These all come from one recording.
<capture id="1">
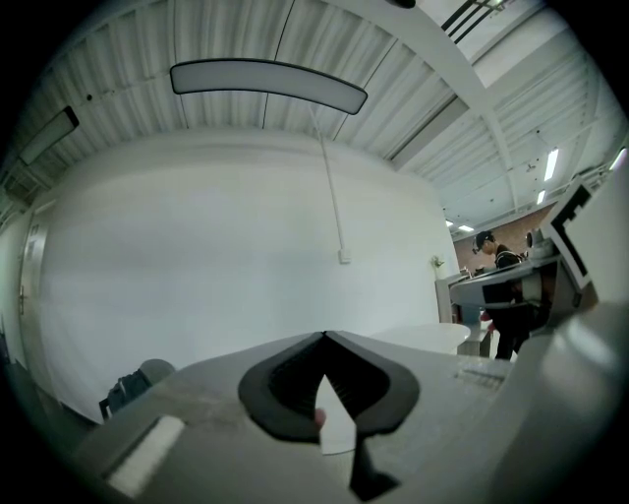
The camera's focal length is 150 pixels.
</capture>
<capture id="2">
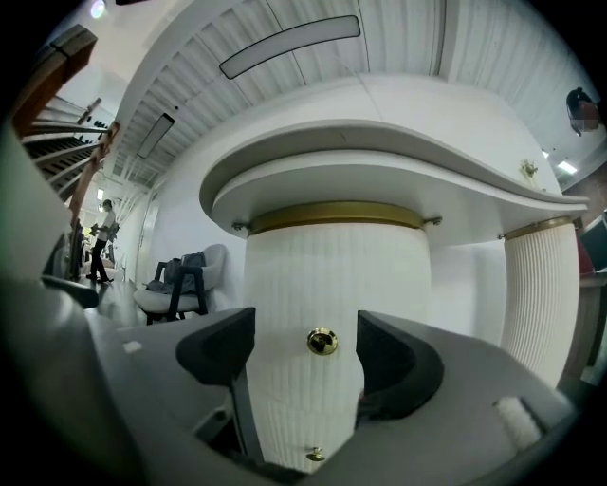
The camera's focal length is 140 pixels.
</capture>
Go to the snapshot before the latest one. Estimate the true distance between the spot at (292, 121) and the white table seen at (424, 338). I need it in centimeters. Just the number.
190.3
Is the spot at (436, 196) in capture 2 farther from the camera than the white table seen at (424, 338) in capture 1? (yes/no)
No.
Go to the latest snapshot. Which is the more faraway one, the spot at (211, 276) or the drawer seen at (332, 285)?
spot at (211, 276)
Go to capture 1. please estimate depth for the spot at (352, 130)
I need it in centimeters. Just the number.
118.4
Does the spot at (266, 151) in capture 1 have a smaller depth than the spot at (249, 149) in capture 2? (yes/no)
No.
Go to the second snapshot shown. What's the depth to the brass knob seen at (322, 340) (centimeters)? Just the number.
11.8
